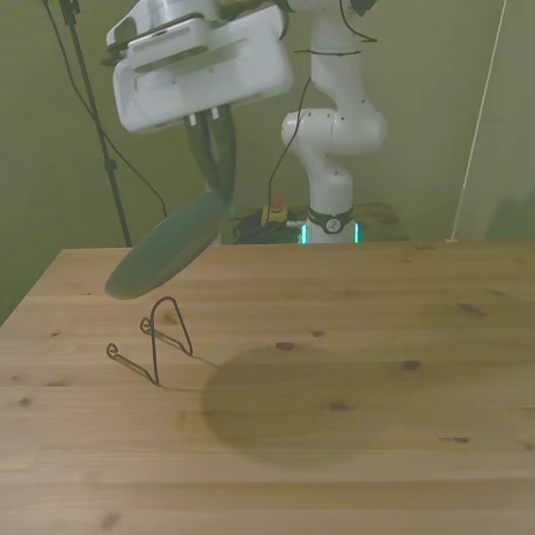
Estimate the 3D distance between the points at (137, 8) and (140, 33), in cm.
2.3
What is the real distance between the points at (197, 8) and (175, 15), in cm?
2.3
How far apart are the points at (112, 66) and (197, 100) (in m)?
0.105
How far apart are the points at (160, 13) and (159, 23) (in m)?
0.009
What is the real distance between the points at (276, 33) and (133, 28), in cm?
15.0
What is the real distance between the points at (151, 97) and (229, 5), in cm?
12.6
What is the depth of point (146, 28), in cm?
46.7
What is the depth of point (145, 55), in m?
0.488
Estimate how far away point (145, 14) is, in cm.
46.2
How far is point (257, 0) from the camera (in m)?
0.460
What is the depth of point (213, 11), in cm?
46.2
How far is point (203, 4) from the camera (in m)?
0.454
